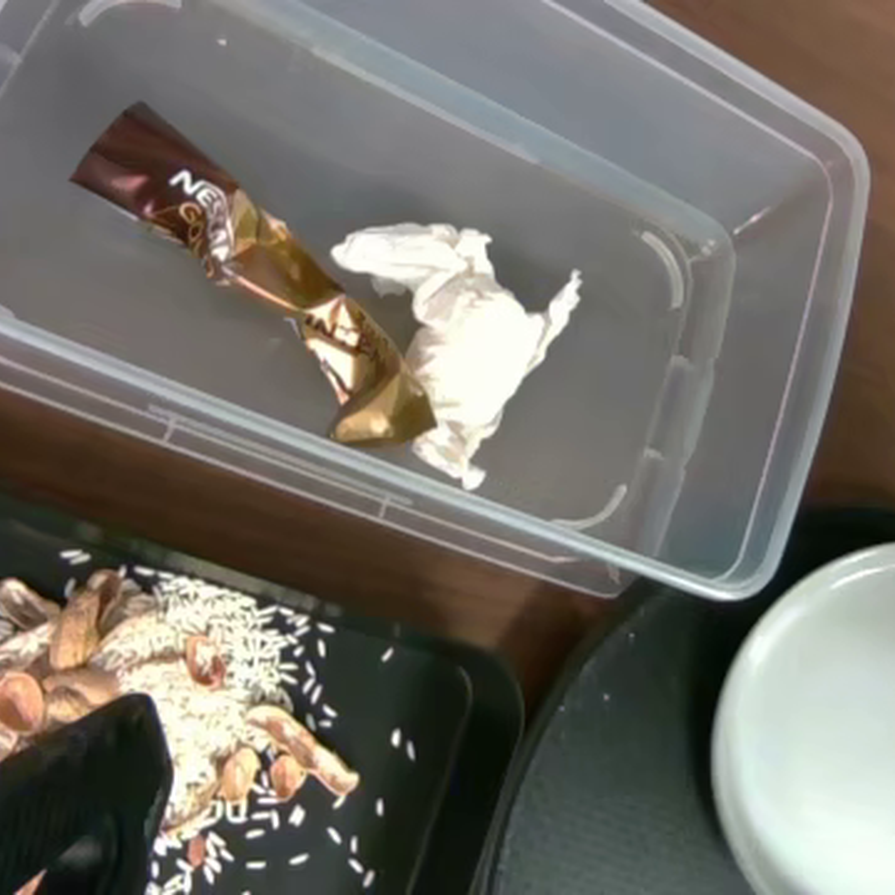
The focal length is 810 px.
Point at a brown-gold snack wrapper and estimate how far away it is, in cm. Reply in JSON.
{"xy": [147, 172], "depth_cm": 27.5}
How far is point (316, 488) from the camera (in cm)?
32.1
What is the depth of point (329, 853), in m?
0.303
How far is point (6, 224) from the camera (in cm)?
29.6
